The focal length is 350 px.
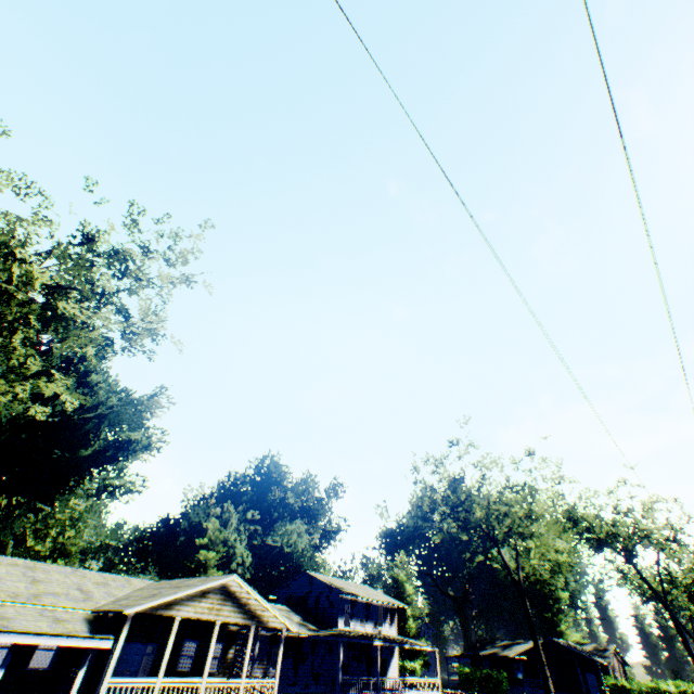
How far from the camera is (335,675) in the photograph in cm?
3222

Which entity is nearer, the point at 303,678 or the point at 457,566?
the point at 303,678

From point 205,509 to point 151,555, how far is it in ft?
36.4

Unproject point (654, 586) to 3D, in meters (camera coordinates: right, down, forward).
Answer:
(46.87, 36.46, 52.91)

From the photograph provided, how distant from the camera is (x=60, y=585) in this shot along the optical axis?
2034 cm

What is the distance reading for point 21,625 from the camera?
48.7 ft

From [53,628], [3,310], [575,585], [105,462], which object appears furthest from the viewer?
[575,585]

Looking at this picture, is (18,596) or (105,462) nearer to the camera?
(18,596)

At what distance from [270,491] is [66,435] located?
104 feet

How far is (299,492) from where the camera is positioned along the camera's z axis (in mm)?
61875

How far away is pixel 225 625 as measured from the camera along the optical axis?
24.6 m

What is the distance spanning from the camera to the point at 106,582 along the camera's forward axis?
75.8 ft

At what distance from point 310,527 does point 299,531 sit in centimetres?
464

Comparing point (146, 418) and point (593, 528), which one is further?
point (593, 528)

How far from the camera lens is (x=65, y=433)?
1818 inches

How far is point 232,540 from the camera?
4875 cm

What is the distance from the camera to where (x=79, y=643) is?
15406mm

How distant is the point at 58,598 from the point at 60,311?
1726 centimetres

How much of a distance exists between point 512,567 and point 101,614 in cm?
3891

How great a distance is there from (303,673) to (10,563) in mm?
24206

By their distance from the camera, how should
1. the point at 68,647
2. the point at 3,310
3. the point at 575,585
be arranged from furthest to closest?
the point at 575,585
the point at 68,647
the point at 3,310

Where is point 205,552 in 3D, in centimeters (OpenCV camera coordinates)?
(-1738, 2524, 4262)

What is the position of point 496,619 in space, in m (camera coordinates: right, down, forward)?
(33.65, 61.55, 78.31)
